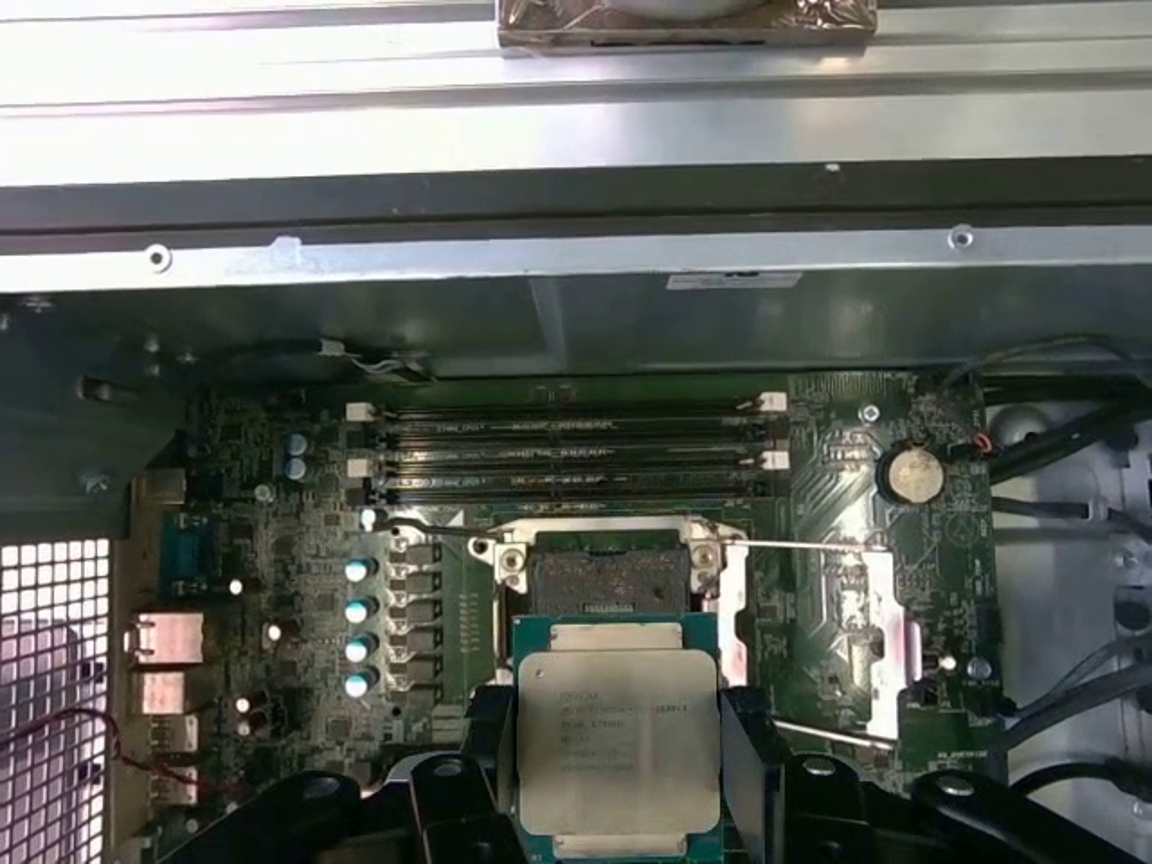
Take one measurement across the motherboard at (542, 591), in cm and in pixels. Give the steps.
True size: about 30.4 cm
Edges: (136, 621), (993, 558)
Apparent size = sqrt((993 - 136)^2 + (621 - 558)^2) = 859 px
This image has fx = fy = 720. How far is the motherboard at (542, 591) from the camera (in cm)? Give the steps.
Distance from the camera = focal length * true size / apparent size = 720 * 30.4 / 859 = 25.5 cm
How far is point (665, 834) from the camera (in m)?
0.151
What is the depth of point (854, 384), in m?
0.268
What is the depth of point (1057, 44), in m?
0.298
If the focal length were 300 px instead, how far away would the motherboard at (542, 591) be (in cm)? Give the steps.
Distance from the camera = focal length * true size / apparent size = 300 * 30.4 / 859 = 10.6 cm
